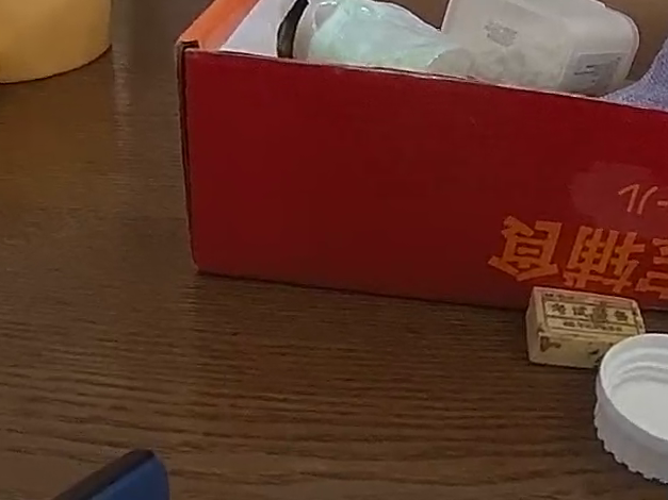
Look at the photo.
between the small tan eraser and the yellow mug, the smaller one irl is the small tan eraser.
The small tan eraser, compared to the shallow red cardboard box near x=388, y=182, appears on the right side in the image.
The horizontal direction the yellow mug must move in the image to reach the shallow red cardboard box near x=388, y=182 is right.
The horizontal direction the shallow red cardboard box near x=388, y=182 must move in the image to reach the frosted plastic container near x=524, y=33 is right.
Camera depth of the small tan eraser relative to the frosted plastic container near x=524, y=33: closer.
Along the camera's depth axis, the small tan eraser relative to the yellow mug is closer.
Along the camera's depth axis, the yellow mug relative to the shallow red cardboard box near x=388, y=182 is farther.
